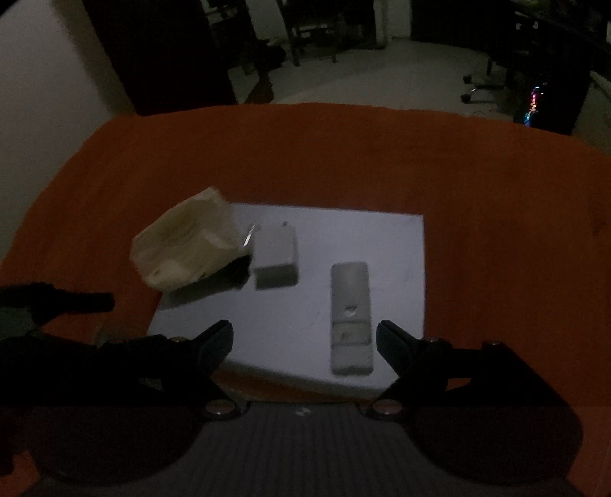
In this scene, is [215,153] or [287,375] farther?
[215,153]

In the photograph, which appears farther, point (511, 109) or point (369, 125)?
point (511, 109)

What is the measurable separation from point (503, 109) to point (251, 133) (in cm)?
162.0

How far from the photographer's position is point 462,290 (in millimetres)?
353

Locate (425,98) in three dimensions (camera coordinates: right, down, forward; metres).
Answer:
(0.708, -0.987, 1.441)

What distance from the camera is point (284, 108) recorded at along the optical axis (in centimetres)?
65.9

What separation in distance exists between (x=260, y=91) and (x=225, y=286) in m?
1.514

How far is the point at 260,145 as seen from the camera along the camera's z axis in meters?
0.588

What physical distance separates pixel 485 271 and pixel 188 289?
433 mm

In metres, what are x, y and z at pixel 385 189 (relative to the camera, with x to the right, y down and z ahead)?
(0.131, -0.121, 0.466)

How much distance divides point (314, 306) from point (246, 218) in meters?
0.182

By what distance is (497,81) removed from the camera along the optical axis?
4.478ft

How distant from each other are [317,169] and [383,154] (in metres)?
0.134

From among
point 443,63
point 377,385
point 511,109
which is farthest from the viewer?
point 443,63

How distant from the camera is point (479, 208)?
0.415 metres

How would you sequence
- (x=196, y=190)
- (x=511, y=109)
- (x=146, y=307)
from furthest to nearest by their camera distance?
1. (x=511, y=109)
2. (x=196, y=190)
3. (x=146, y=307)

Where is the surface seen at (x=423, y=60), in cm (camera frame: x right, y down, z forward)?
(92.8, -161.4, 176.6)

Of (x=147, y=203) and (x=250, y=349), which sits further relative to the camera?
(x=147, y=203)

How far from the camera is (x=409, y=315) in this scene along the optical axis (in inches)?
12.59

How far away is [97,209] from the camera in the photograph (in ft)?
1.869

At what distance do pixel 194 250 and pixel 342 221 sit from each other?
0.210 meters

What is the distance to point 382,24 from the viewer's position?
1851mm

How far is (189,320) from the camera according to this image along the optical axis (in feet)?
1.163
